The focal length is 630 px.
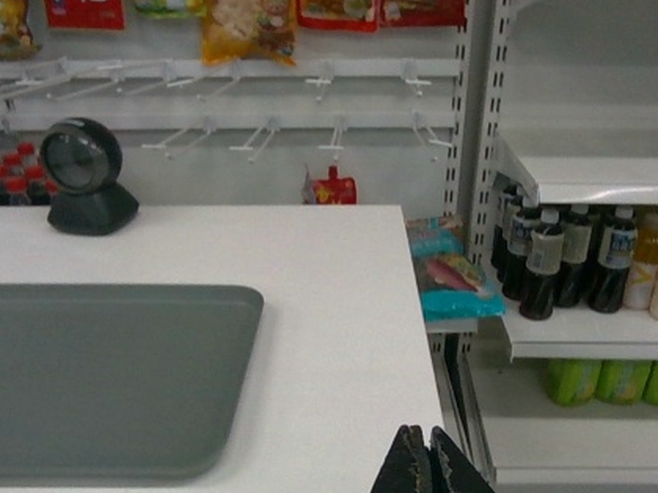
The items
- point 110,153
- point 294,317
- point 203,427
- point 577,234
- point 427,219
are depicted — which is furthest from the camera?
point 427,219

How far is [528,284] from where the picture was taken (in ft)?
3.768

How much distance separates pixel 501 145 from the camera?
1.213 meters

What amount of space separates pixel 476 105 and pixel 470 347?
1.880 ft

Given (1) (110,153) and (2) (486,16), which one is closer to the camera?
(1) (110,153)

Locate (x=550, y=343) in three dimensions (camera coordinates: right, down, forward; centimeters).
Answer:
(39.8, 17.4, 110.8)

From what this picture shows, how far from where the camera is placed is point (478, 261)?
138.5cm

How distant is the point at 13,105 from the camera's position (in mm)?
1284

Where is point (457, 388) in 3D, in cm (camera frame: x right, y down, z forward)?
(29.5, 32.6, 141.5)

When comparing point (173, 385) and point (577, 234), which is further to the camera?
point (577, 234)

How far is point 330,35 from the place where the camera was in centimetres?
121.4

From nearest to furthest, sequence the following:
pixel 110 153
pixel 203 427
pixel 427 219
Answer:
pixel 203 427
pixel 110 153
pixel 427 219

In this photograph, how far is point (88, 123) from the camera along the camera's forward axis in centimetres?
78.2

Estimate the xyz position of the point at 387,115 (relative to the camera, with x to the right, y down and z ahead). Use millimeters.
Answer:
(116, -257, 1274)

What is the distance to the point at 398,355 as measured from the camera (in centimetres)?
55.8

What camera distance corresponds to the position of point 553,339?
111.0 cm

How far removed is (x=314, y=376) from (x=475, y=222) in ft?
2.971

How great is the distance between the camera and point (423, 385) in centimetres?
51.9

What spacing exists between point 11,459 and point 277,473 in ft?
0.628

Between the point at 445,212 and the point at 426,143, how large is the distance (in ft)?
0.517

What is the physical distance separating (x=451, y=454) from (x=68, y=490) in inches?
16.19

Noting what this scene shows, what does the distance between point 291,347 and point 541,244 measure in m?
0.677
